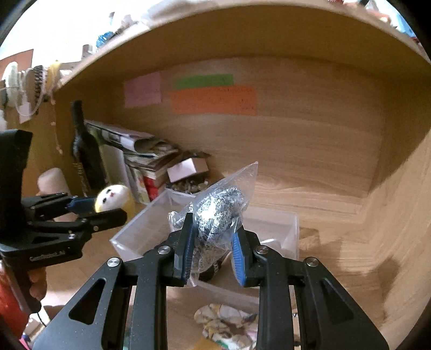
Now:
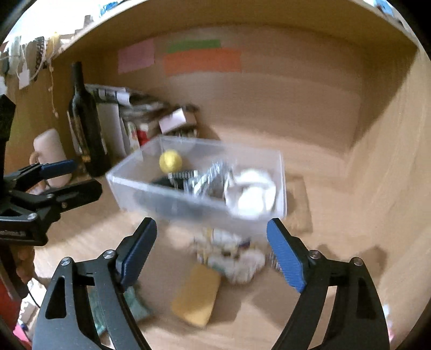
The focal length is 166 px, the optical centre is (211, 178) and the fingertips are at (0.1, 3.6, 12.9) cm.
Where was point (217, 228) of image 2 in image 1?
[224, 306]
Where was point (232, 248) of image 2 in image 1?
[237, 322]
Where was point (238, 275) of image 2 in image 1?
[241, 347]
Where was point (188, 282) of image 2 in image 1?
[193, 347]
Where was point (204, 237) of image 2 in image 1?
[210, 310]
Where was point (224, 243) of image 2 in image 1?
[230, 317]
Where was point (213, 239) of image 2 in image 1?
[219, 314]
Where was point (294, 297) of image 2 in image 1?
out of view
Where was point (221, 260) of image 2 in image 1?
[225, 339]
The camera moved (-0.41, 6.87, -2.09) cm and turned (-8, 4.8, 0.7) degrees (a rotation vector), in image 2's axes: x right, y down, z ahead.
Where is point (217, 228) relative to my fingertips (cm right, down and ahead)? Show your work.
Match in image 1: (224, 306)
Lens distortion: too large to triangulate
Depth ~ 20.5 cm
Right of the camera ~ 0.7 cm
Down from the camera ~ 6.5 cm
Offset = (right, down, depth) - fingertips = (0.7, 6.5, 20.5) - (0.1, 3.6, 12.9) = (0.6, 2.9, 7.6) cm
If I closed now, would that point be between the fingertips? no
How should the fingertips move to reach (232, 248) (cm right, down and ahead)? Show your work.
Match in image 1: (237, 322)
Lens distortion: too large to triangulate
Depth ~ 19.1 cm
Right of the camera ~ 2.5 cm
Down from the camera ~ 8.6 cm
Offset = (right, down, depth) - fingertips = (2.5, 8.6, 19.1) - (0.1, 3.6, 12.9) = (2.4, 5.0, 6.2) cm
If I closed now, would that point be between the fingertips? no
